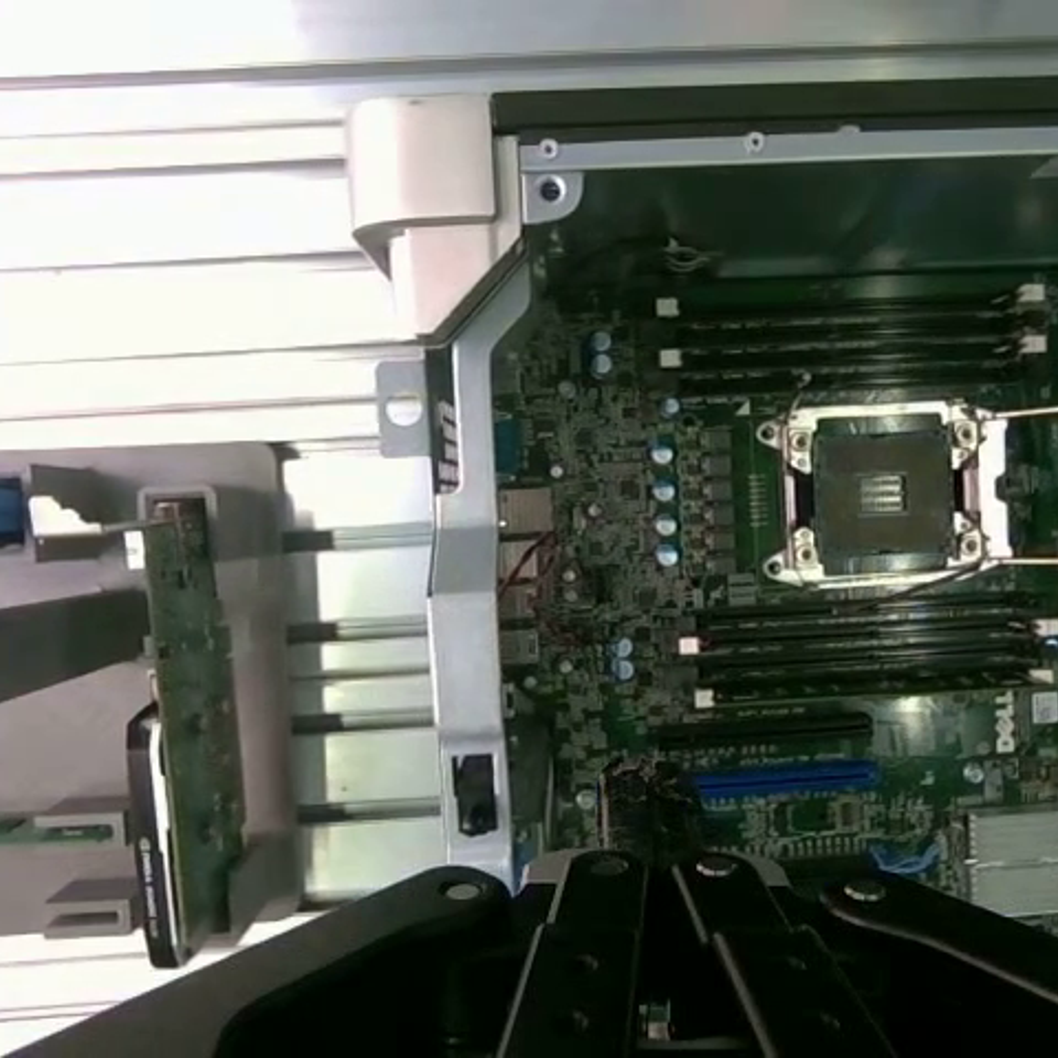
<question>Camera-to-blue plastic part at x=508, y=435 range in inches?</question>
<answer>13.7 inches</answer>
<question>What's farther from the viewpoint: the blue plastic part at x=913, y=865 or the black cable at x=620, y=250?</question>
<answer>the blue plastic part</answer>
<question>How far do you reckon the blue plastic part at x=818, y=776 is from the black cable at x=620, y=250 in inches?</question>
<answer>8.9 inches</answer>
